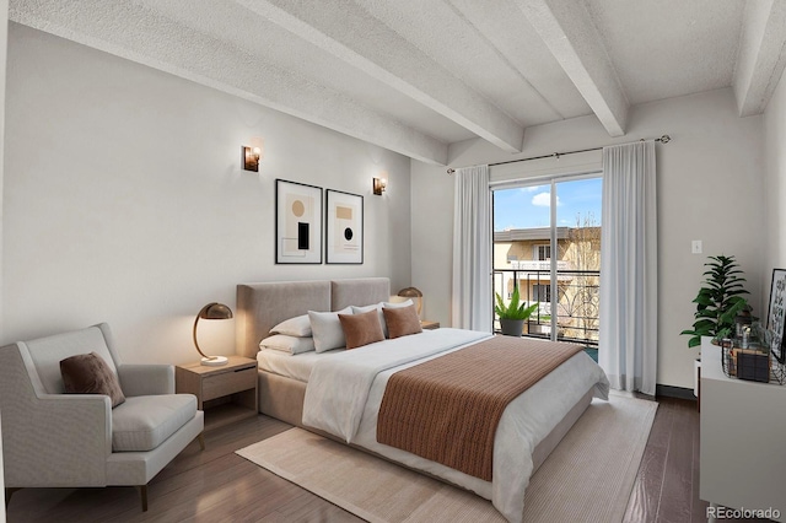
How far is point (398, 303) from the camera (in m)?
4.53
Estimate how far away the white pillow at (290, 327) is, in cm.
384.2
